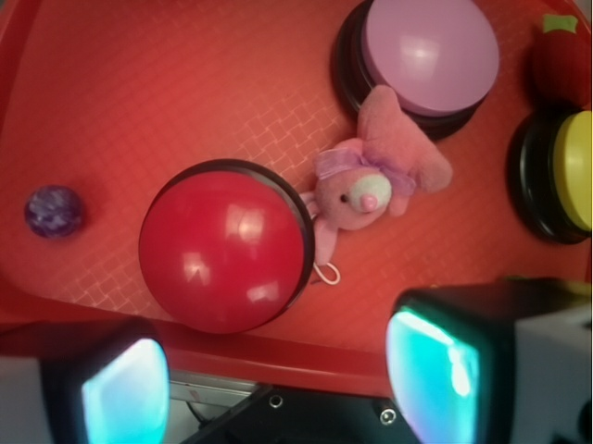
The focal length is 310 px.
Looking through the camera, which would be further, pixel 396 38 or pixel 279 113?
pixel 279 113

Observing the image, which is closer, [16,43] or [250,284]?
[250,284]

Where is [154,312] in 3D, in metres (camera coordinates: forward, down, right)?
(0.159, 0.045, -0.067)

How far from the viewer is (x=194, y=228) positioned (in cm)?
12.0

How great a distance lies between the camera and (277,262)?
0.406 feet

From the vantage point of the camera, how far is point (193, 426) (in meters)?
0.16

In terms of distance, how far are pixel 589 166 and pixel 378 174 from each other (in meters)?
0.12

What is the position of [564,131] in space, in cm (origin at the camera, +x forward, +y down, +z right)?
(14.7, -5.1, 15.1)

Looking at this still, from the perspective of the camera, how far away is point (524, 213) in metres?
0.17

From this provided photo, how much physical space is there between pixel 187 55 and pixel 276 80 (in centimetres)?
4.9

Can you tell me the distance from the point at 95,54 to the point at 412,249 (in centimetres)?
20.2

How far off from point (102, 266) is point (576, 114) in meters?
0.27

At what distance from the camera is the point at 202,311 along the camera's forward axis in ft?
0.41

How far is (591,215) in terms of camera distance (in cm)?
14.7

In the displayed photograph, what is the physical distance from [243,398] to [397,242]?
4.62 inches

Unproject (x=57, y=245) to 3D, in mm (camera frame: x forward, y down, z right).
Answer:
(154, 10, -118)

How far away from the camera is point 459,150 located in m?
0.17

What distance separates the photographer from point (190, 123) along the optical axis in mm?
159

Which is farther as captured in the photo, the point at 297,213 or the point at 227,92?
the point at 227,92

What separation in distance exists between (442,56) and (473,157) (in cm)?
6.5

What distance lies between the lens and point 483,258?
0.17m
